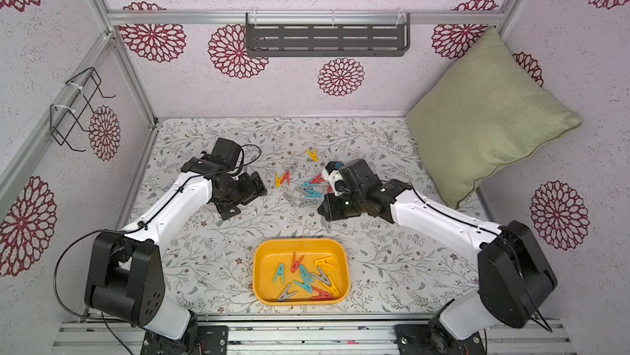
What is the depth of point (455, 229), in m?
0.505
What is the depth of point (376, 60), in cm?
110.4
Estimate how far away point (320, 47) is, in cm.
95.6
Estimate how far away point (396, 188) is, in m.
0.632
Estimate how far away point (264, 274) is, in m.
0.864
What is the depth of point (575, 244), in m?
0.749
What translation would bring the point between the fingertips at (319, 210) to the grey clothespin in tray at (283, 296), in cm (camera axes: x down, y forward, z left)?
21.2, -5.3, 9.7
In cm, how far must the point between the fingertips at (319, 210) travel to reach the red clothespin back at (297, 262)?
15.8
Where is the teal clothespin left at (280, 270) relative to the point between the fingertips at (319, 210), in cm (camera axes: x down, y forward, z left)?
16.1, -1.5, 10.6
